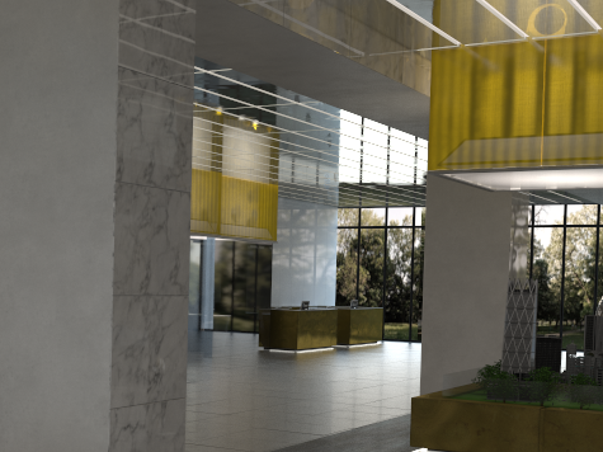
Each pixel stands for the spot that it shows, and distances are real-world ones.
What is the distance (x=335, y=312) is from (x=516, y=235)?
20710mm

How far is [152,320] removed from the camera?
9995 millimetres

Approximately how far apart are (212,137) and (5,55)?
53.5 ft

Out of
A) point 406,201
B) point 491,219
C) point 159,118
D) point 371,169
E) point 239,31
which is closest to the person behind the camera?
point 159,118

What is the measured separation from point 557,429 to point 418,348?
28.6m

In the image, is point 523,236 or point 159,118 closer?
point 159,118

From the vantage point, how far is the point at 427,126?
812 inches

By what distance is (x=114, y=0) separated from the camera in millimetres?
9517

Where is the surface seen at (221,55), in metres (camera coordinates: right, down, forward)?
(-1.02, -2.16, 14.04)

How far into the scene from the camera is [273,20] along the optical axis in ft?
40.6

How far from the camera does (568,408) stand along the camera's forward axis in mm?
16322

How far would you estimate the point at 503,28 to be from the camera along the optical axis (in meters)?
15.4

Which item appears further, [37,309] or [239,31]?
[239,31]

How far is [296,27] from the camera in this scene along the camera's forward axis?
12.9m

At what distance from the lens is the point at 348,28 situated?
14.4 m

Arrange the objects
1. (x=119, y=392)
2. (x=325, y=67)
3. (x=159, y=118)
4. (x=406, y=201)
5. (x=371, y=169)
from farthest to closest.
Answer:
(x=406, y=201)
(x=371, y=169)
(x=325, y=67)
(x=159, y=118)
(x=119, y=392)

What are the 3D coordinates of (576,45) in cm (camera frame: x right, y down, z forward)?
(354, -237, 1591)

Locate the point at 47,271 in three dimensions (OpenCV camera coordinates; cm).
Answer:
(-229, 40, 966)

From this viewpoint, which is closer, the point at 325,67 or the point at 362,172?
the point at 325,67

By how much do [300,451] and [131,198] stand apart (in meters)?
7.72

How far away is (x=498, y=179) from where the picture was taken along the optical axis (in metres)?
17.7

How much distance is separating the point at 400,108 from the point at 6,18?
955 cm

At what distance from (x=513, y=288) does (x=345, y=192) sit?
23.6 metres
